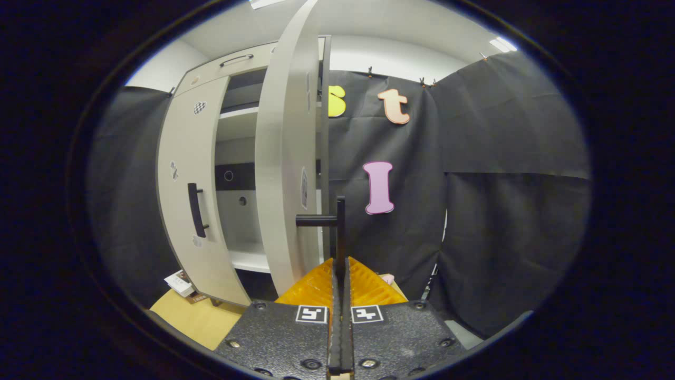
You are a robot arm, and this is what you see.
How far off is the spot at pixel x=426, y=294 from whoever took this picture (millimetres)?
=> I'd say 666 mm.
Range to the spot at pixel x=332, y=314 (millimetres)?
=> 65 mm, roughly.
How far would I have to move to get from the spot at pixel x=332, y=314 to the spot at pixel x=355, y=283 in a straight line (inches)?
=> Somewhere around 1.4 in.
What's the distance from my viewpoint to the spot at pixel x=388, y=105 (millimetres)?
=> It's roughly 576 mm from the lens.
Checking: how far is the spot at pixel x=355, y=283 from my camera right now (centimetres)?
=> Approximately 9.6 cm.
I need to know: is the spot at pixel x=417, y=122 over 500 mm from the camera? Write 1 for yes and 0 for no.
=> 1
